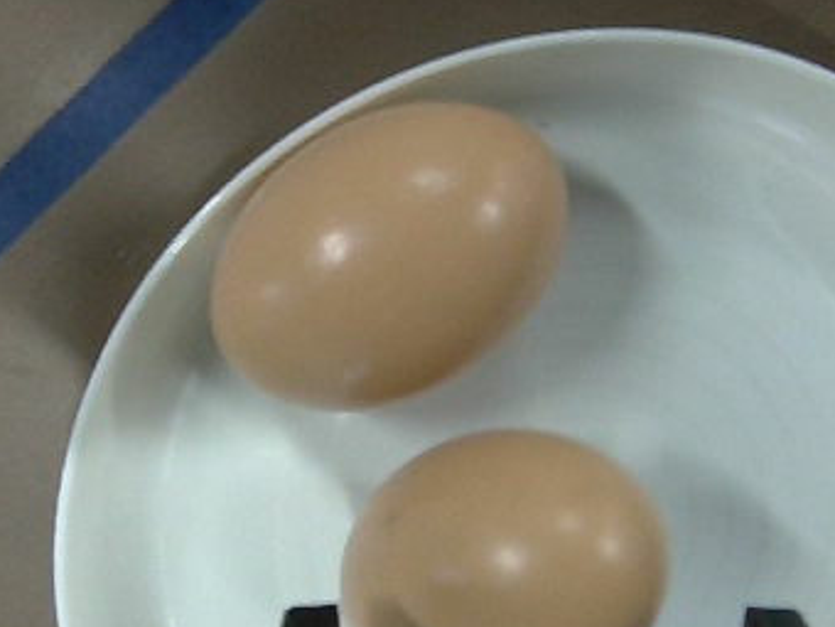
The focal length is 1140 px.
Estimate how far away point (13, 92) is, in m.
0.19
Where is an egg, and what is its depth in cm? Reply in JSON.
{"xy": [399, 244], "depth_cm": 16.0}
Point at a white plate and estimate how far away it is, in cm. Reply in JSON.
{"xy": [801, 318], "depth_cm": 20.5}
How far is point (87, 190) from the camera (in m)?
0.19
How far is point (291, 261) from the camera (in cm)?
16.4
